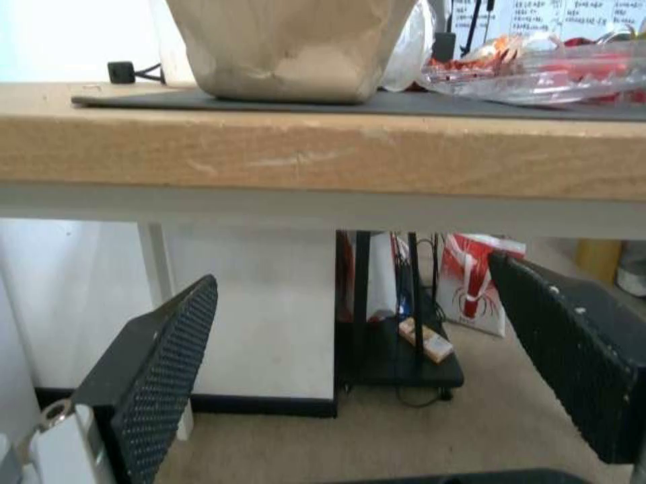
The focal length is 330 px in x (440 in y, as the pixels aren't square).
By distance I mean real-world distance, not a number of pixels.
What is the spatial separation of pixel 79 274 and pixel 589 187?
1.076 metres

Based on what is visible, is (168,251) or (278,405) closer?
(168,251)

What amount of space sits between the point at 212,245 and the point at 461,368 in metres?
0.834

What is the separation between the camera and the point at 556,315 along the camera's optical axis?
86 mm

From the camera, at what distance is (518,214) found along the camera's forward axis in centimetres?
14.3

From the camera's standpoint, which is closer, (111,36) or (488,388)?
(111,36)

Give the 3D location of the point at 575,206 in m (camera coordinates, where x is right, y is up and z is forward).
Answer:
(0.108, 0.013, 0.138)

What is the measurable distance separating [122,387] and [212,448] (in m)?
0.967

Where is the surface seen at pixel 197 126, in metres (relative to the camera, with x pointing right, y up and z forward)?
(-0.051, 0.037, 0.134)

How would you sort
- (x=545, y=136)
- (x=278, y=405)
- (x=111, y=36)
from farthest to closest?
(x=278, y=405)
(x=111, y=36)
(x=545, y=136)

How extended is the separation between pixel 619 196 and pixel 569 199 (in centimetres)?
2.0

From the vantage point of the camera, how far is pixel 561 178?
133 millimetres

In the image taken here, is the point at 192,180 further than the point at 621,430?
Yes

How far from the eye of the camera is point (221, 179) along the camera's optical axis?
0.142 metres

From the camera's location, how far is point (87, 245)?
861 millimetres

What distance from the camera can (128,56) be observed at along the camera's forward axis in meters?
0.736

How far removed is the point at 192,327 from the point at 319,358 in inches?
34.65

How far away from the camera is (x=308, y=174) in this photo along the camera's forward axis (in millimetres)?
139

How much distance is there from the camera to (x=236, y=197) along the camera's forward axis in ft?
0.480

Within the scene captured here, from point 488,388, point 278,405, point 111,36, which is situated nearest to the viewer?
point 111,36

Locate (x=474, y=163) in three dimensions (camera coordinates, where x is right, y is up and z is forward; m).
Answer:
(0.063, 0.026, 0.134)

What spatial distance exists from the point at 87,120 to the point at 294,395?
0.930 meters

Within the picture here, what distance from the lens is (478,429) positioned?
98.4cm
